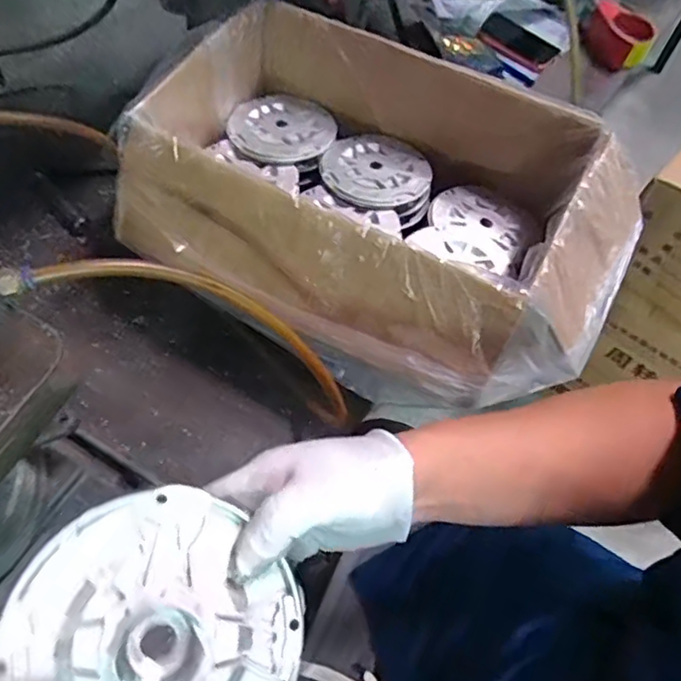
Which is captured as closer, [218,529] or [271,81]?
[218,529]

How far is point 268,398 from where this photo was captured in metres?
0.690

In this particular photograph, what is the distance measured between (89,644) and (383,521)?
152 millimetres

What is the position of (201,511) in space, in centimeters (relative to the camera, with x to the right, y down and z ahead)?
(-7.1, 8.8, 30.3)

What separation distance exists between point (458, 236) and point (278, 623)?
49.4cm

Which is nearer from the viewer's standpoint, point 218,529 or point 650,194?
point 218,529

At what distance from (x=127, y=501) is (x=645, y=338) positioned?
3.339 ft

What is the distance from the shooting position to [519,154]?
0.689m

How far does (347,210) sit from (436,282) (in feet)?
0.692

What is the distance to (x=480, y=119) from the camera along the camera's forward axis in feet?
2.239

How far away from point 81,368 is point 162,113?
30.4cm

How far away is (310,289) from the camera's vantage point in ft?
1.863

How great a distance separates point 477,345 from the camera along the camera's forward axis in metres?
0.527

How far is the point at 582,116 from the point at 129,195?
485mm

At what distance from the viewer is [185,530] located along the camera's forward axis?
11.74 inches

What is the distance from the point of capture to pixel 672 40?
1.771m

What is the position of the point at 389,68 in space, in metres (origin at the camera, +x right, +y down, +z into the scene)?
(0.058, -0.323, 0.693)

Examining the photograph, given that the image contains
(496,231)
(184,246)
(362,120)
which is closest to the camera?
(184,246)

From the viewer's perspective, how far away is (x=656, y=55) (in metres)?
1.842

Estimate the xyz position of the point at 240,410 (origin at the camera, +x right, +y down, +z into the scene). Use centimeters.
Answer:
(-11.6, 8.1, 68.2)

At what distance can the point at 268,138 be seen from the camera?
73.1cm

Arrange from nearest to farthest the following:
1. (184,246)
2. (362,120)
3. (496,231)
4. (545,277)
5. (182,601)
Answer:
(182,601) < (545,277) < (184,246) < (496,231) < (362,120)

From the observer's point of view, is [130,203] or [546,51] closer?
[130,203]
